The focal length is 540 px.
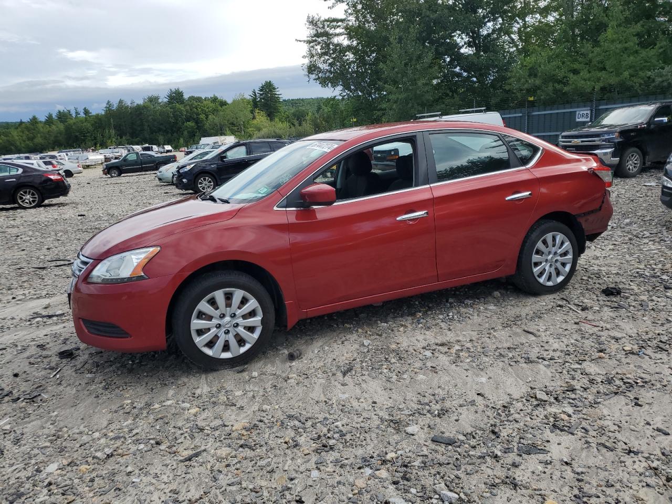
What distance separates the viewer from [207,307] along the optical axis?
3.88 meters

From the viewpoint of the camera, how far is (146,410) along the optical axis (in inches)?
143

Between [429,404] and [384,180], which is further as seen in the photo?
[384,180]

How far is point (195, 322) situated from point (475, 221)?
2.49 meters

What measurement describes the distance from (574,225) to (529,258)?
649 millimetres

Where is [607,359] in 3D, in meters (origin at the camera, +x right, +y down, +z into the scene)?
(1.95, 0.78, 3.90)

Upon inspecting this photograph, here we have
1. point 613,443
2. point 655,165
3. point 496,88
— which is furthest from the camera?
point 496,88

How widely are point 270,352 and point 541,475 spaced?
90.8 inches

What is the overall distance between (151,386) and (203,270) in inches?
36.7

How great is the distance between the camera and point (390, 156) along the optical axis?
15.6 feet

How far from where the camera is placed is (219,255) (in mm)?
3885

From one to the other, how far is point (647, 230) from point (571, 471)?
6.19 m

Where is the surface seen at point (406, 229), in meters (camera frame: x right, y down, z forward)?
(0.57, -0.19, 4.43)

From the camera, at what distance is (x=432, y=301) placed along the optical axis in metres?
5.29

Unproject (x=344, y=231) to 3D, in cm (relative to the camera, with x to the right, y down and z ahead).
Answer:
(7, -16, 424)

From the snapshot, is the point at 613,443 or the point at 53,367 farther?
the point at 53,367

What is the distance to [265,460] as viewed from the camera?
301 cm

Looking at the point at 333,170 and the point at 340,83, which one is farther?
the point at 340,83

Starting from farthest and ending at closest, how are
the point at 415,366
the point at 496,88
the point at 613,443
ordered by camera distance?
the point at 496,88
the point at 415,366
the point at 613,443

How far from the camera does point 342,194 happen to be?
14.6ft

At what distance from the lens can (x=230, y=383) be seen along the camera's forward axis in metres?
3.91

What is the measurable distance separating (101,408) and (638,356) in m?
3.81

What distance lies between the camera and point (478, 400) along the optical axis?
3.49 m
